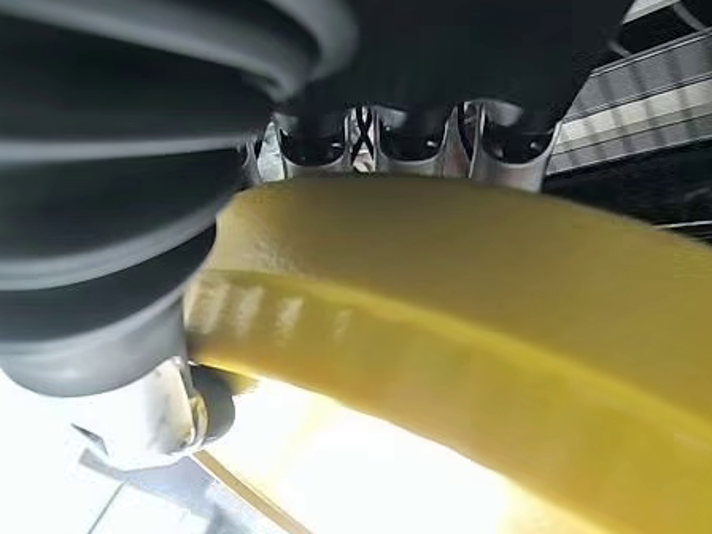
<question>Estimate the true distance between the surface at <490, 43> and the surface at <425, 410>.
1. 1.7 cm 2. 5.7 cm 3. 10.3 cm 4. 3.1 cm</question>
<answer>2</answer>
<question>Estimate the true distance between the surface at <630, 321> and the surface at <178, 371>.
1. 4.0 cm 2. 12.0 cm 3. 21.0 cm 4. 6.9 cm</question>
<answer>4</answer>
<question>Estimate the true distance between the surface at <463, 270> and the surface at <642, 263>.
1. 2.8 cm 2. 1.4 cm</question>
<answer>1</answer>
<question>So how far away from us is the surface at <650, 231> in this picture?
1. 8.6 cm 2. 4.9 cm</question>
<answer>1</answer>
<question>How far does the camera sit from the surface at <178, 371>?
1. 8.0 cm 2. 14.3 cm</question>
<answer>1</answer>
